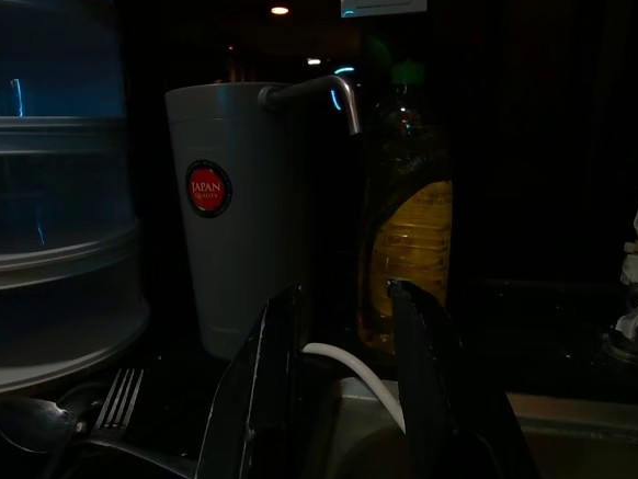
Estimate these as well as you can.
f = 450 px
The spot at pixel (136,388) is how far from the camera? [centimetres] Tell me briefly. Roughly 34.4 cm from the viewpoint.
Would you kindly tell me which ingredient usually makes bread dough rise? Yeast
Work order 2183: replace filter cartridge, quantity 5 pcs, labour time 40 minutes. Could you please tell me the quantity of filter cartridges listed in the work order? The work order lists a quantity of 5 pcs.
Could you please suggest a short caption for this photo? A dim kitchen counter at night
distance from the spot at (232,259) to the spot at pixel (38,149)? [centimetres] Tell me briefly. Roughly 17.7 cm in a straight line.
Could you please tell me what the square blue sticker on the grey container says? The sticker is round and red; it says "Japan Quality".
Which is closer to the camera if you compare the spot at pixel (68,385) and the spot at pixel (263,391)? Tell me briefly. The spot at pixel (263,391), by the look of it.
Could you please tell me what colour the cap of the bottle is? The cap of the bottle is green.
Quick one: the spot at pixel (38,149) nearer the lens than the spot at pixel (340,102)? no
